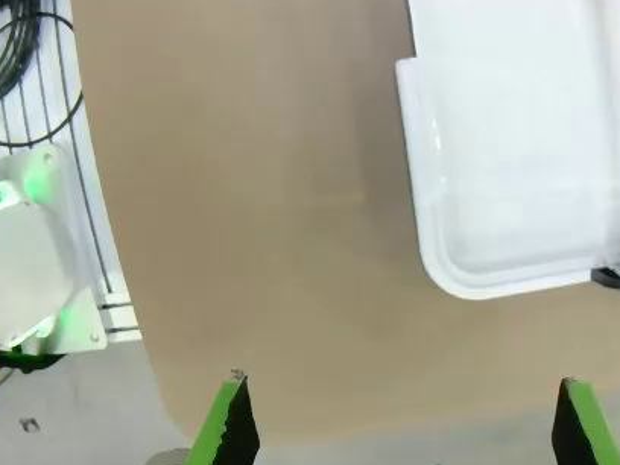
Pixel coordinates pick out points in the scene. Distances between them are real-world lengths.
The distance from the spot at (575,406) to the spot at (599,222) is 323 millimeters.
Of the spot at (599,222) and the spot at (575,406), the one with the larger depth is the spot at (599,222).
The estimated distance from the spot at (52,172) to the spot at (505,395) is 516 millimeters.
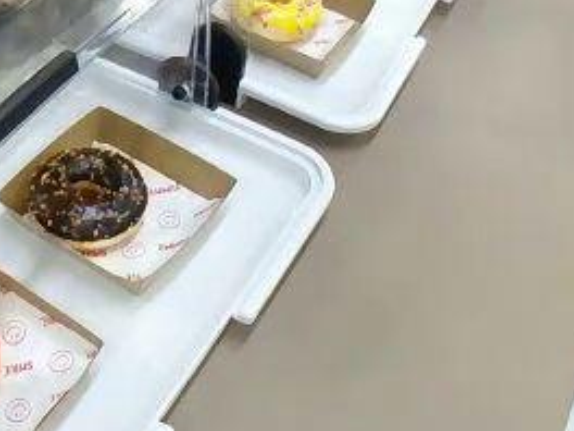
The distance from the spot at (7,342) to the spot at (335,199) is 296 millimeters.
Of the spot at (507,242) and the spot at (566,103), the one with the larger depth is the spot at (566,103).
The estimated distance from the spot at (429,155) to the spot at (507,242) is 111 millimeters.
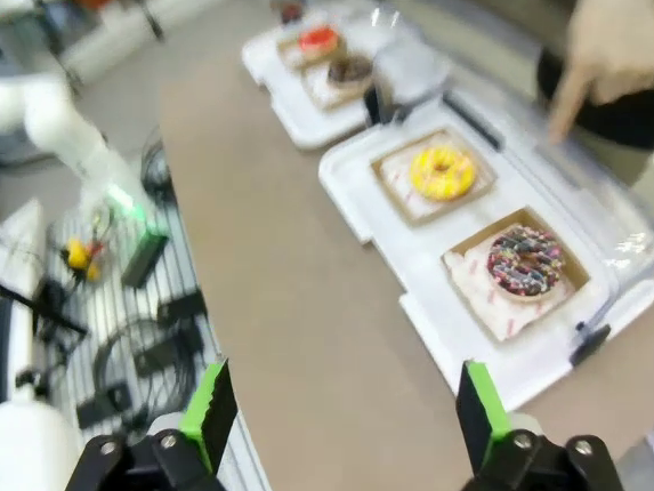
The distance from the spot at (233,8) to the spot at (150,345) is 3463 millimeters.
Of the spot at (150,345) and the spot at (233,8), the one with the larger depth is the spot at (233,8).
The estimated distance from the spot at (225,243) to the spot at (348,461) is 377 millimeters.
